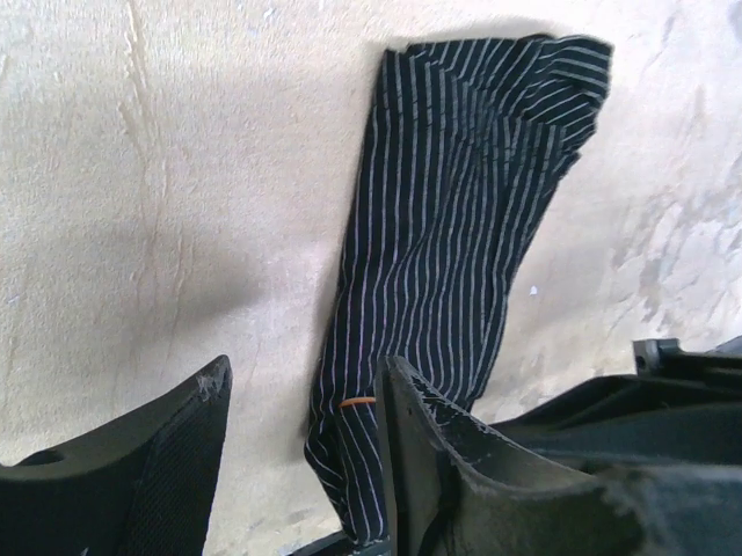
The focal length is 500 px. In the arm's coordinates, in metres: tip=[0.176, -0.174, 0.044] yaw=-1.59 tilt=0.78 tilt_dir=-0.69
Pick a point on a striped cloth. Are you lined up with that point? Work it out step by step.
Striped cloth: at (481, 124)
Going straight down, the gripper lands at: (259, 327)
Offset right in the image: about 0.099 m
Offset up in the image: about 0.074 m
Image right, in the arm's axes = (cos(yaw), sin(yaw)) = (cos(-1.59), sin(-1.59)) = (-0.019, -1.000)
Image up, in the arm's axes = (-sin(yaw), cos(yaw)) = (1.000, -0.019)
Move = offset right * image right + offset up * image up = 0.099 * (-0.019, -1.000) + 0.074 * (1.000, -0.019) = (0.072, -0.100) m
New position = tip + move = (0.176, -0.174) + (0.072, -0.100) = (0.248, -0.274) m
Distance to move = sqrt(0.072^2 + (-0.100)^2) = 0.123 m
Lined up (within 0.02 m)? 0.123 >= 0.02, so no
